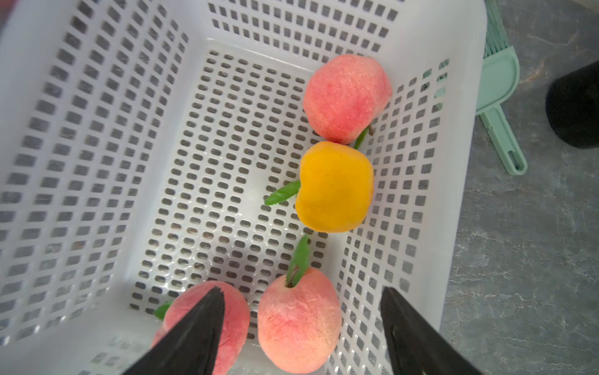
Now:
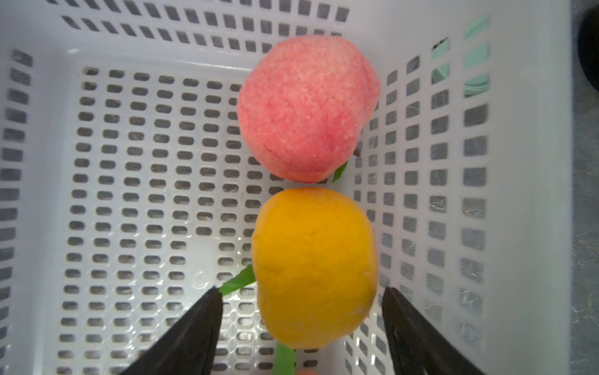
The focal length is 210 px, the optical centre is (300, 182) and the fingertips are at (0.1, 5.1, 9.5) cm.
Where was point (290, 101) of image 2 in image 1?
[341, 85]
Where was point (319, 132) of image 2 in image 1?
[353, 104]
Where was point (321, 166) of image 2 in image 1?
[350, 125]
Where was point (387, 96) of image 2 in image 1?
[396, 99]
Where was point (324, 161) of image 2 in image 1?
[353, 122]
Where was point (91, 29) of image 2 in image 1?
[225, 29]
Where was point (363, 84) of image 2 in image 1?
[381, 85]
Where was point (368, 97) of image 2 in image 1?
[383, 93]
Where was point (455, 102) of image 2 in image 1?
[429, 101]
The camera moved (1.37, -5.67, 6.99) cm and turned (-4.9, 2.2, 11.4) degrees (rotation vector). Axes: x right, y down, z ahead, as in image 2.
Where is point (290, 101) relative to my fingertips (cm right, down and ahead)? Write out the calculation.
In image 1: (341, 85)
Lens distortion: small, but non-square pixels can throw off triangulation
Depth ~ 9.0 cm
Right of the camera ~ -0.4 cm
Down from the camera ~ -3.2 cm
From the fingertips = (right, down, depth) - fingertips = (-0.4, -3.2, 9.0) - (0.1, 5.1, 9.5) = (-0.5, -8.3, -0.5) cm
Between the fingers? no
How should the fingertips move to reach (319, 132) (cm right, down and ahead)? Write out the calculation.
In image 1: (353, 104)
Lens distortion: small, but non-square pixels can throw off triangulation
Depth ~ 9.1 cm
Right of the camera ~ 0.8 cm
Down from the camera ~ -2.0 cm
From the fingertips = (right, down, depth) - fingertips = (0.8, -2.0, 9.1) - (0.1, 5.1, 9.5) = (0.7, -7.1, -0.4) cm
Between the fingers? no
